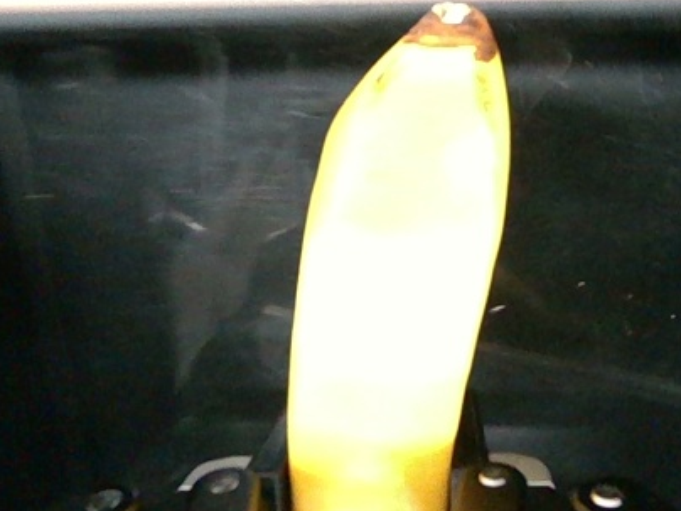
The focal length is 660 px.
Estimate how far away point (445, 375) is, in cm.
11.8
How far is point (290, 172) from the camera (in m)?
0.240
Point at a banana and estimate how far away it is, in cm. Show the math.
Location: (405, 223)
Opposite edges: (298, 277), (483, 307)
Span in the image = √((483 - 298)² + (307 - 277)²) = 187 px
Physical span ≈ 3.4 cm
Distance from the camera = focal length × physical span / span in the image = 660 × 3.4 / 187 = 12.0 cm
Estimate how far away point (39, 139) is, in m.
0.241
